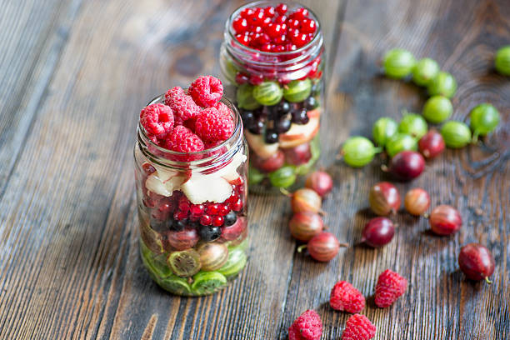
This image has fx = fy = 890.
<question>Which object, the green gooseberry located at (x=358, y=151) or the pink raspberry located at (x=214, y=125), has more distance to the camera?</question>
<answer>The green gooseberry</answer>
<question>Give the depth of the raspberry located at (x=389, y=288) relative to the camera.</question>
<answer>0.562 meters</answer>
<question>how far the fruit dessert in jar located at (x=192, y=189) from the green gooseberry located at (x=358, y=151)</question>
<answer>0.171 meters</answer>
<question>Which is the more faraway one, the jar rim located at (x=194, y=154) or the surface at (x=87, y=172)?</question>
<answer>The surface at (x=87, y=172)</answer>
